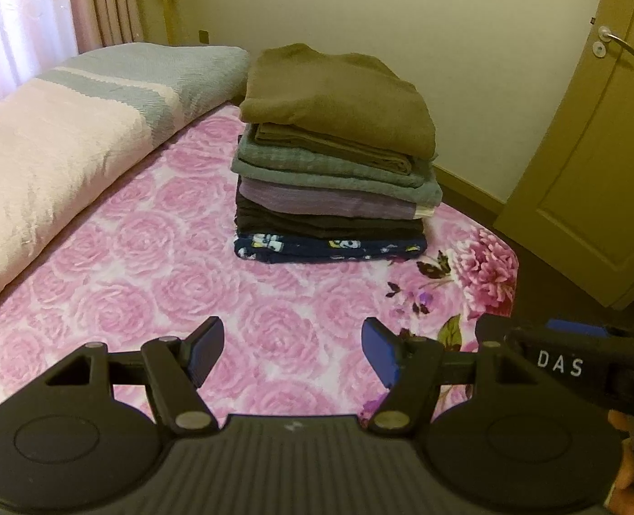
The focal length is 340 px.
From the camera's point of view, is the bed near 127,269 more than 100 centimetres away? Write 1 for yes and 0 for no.
0
What depth would a depth sensor at the camera report for point 274,256? A rough figure will do. Spell it out.
Sixty-one centimetres
Depth to point 79,33, please. A rough figure will do. Spell it out.
One hundred fourteen centimetres
From where this photo was taken, how far away is point 108,238? A rough figure will do. Spell it out.
Sixty centimetres
Work out how far point 73,106 is from the camera's viewpoint. A rough figure will do. Spell it out.
Sixty-four centimetres
